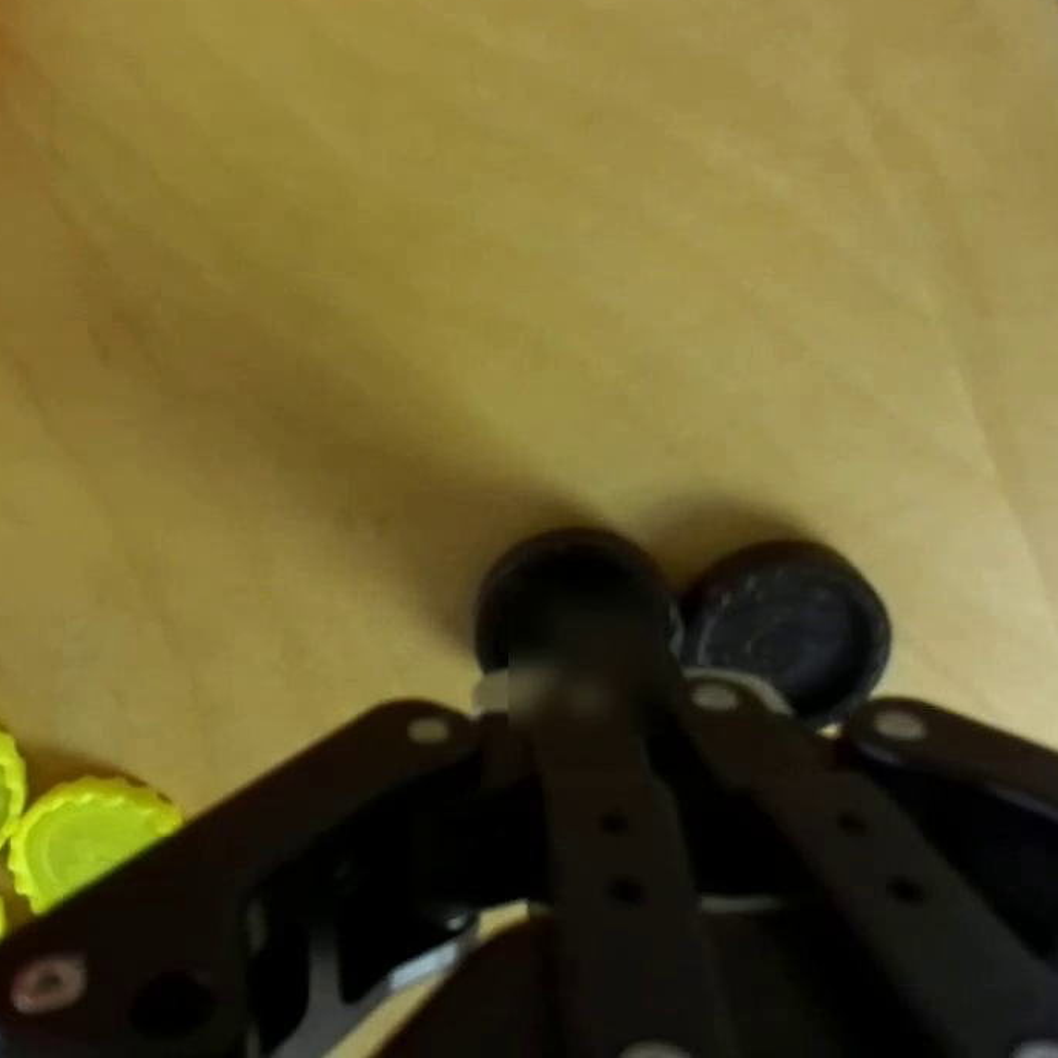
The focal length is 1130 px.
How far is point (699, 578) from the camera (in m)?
0.171
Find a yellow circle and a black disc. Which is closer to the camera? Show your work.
Yellow circle: pixel (99, 817), depth: about 18.9 cm
Black disc: pixel (782, 607), depth: about 16.7 cm
Depths: 16.7 < 18.9
Closer to the camera: black disc
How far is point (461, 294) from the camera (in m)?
0.156
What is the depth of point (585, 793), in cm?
10.2
